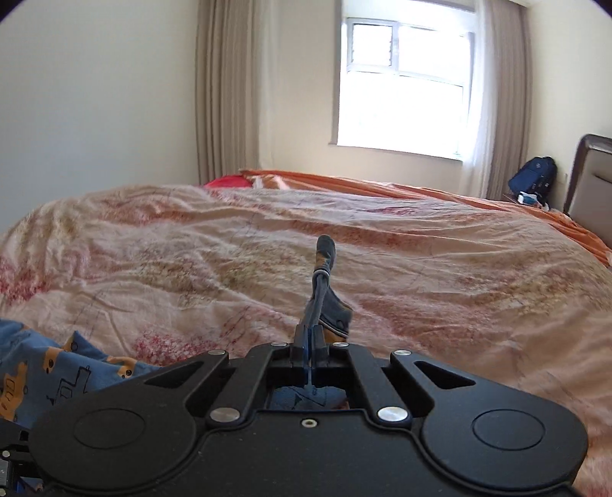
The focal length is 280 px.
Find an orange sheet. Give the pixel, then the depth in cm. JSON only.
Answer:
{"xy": [380, 189], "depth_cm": 119.7}

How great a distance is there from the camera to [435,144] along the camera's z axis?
2.794 meters

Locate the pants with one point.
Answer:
[49, 367]

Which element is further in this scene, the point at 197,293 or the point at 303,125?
the point at 303,125

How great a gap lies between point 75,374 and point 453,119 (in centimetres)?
350.5

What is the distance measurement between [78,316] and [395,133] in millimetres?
3201

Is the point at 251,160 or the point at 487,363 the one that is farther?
the point at 251,160

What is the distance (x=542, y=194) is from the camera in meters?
1.547

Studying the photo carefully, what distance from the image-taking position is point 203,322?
1.014 feet

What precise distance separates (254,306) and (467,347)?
245mm

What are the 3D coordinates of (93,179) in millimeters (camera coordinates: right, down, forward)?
(-1404, -549, 1406)

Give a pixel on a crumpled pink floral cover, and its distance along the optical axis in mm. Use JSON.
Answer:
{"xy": [268, 244], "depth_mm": 462}

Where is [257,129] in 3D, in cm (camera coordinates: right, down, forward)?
(-46.3, -119.5, 233.2)

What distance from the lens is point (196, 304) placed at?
339mm

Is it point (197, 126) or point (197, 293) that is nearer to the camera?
point (197, 293)

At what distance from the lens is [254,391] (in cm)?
6.6

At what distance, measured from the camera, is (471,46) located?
1.986m

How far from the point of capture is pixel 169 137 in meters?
2.084

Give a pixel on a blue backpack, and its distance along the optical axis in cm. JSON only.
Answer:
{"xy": [534, 174], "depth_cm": 157.1}

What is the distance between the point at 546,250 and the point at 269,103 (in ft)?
8.192

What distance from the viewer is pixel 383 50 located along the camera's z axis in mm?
2441
